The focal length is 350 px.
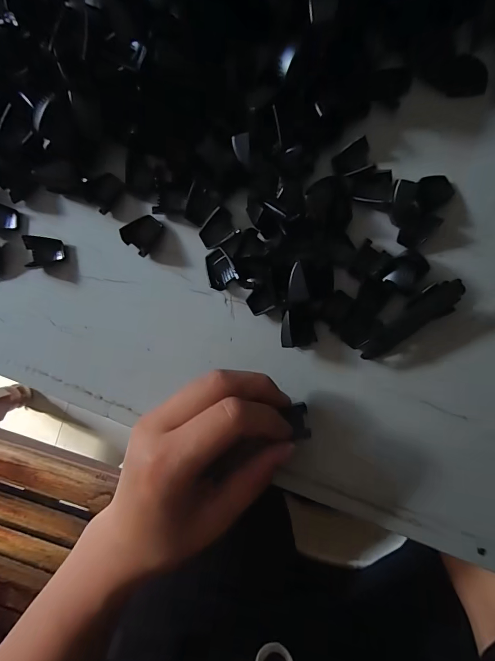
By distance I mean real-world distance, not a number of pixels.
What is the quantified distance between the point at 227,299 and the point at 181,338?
3.7 centimetres

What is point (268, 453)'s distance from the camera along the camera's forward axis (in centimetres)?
17.8

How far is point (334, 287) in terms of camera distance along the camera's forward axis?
0.206 metres

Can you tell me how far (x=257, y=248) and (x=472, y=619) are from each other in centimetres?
32.1

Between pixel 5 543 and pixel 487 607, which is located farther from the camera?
pixel 5 543

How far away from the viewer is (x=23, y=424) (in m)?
0.735

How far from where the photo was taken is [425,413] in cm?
20.8

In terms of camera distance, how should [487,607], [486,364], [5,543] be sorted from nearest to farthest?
1. [486,364]
2. [487,607]
3. [5,543]

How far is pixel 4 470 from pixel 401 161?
60.1cm

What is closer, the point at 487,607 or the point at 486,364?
the point at 486,364

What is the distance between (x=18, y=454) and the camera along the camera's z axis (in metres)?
0.490

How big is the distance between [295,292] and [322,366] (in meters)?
0.052

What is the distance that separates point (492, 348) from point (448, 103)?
0.149 m

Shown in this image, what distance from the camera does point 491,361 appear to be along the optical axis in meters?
0.207

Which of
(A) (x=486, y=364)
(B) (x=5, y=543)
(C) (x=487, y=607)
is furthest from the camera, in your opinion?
(B) (x=5, y=543)

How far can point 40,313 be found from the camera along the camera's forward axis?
0.221 m

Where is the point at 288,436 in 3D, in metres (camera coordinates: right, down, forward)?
(0.021, 0.056, 0.182)

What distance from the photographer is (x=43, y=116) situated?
0.613 feet

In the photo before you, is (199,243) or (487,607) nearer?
(199,243)

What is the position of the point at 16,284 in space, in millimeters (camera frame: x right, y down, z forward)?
(-147, -29, 221)

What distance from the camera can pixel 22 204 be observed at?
21.8cm

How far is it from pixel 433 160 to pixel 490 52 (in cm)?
6.5

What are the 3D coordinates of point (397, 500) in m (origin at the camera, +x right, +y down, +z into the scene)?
(0.090, 0.102, 0.208)
